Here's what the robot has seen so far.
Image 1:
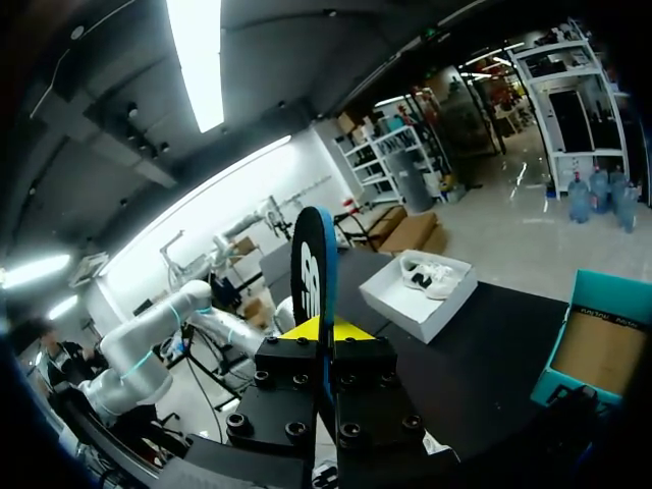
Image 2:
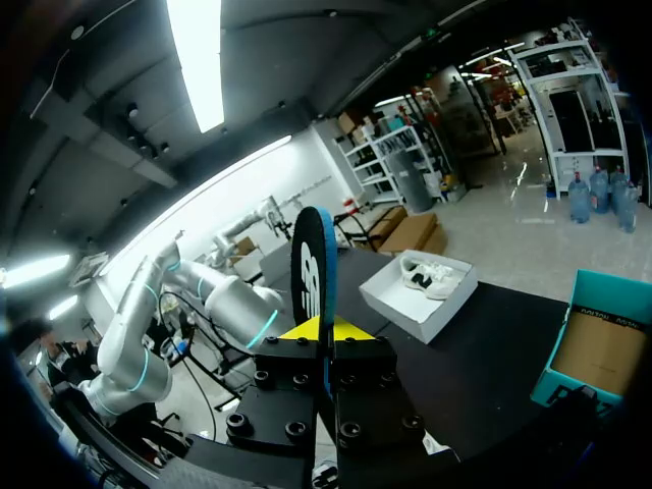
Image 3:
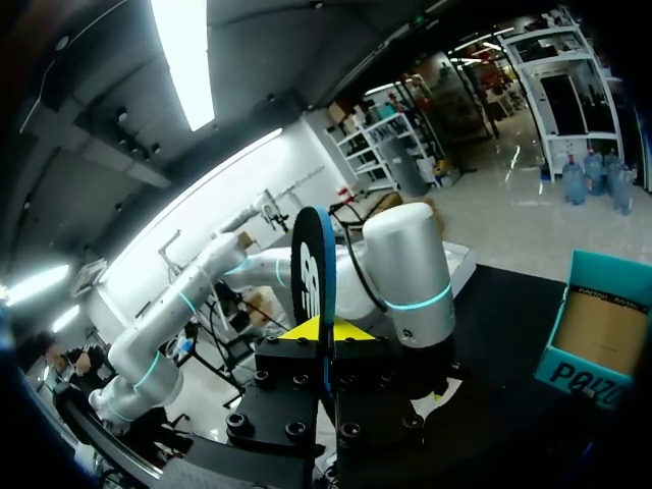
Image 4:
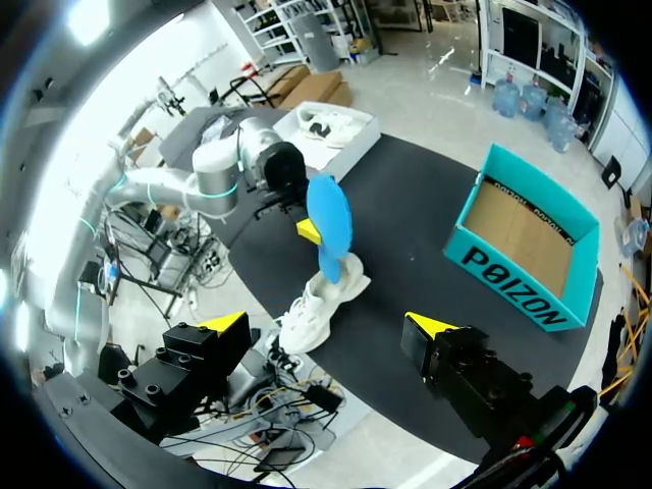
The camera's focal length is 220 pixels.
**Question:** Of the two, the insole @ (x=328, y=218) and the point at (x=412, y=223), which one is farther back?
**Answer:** point at (x=412, y=223)

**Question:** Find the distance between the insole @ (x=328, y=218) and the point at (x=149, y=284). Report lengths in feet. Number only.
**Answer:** 6.7

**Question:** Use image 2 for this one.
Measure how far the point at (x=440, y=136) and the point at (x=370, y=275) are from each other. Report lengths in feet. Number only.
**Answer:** 10.2

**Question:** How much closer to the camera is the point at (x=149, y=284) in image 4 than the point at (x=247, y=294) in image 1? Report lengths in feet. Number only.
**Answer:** 9.9

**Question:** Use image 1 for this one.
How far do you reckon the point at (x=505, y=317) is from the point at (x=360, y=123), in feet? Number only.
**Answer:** 16.2

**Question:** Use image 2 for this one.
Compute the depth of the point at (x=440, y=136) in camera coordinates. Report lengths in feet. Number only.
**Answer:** 9.6

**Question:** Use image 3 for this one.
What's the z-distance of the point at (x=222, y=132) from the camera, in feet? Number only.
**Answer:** 13.6

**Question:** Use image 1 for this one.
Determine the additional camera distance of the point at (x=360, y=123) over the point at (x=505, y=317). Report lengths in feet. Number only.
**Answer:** 13.1

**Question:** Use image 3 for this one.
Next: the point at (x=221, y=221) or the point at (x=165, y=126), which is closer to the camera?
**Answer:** point at (x=165, y=126)

